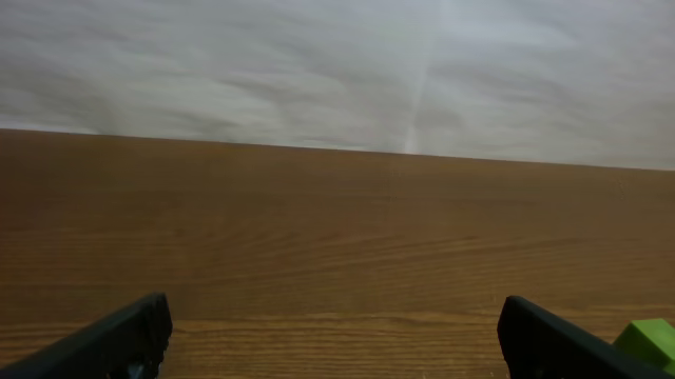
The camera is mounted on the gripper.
4.5 centimetres forward along the gripper axis — would that still leave it short of the green cube seen at (652, 340)? True or false?
True

Tell me the sideways offset of the green cube seen at (652, 340) relative to the end effector. Answer in centimetres.
right by 19.1

